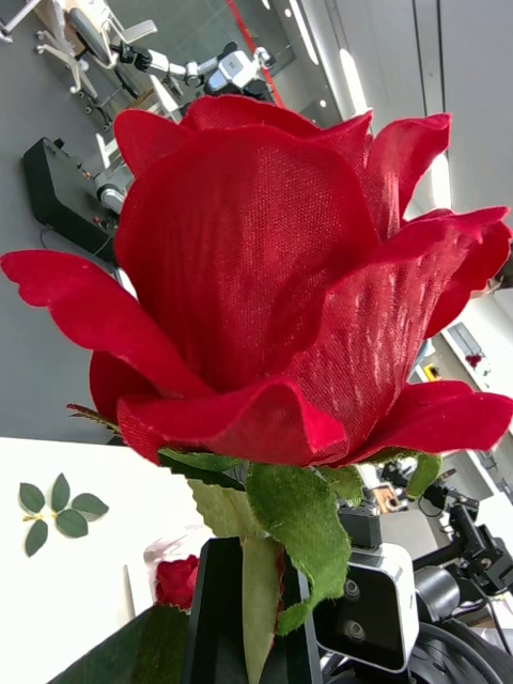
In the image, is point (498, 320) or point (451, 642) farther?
point (498, 320)

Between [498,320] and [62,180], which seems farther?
[498,320]

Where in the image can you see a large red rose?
(266, 266)

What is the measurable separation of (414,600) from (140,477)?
66.7cm

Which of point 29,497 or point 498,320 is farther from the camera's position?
point 498,320

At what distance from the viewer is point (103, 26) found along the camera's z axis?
156.85 inches

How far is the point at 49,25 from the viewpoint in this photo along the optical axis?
12.936ft

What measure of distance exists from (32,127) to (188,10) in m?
2.671

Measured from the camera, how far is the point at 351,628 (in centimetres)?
17.5

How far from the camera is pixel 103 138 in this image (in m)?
3.986

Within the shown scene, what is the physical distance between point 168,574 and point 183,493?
22.9 cm

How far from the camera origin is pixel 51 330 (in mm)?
1965

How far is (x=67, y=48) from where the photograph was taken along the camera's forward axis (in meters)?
4.104

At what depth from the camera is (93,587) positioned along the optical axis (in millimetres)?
562

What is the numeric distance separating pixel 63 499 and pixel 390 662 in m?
0.544

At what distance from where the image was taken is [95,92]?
424.9 centimetres

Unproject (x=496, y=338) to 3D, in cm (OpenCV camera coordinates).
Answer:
(283.1, -4.6, 486.7)

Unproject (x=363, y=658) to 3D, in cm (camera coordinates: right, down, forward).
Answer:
(4.6, 13.2, 17.3)
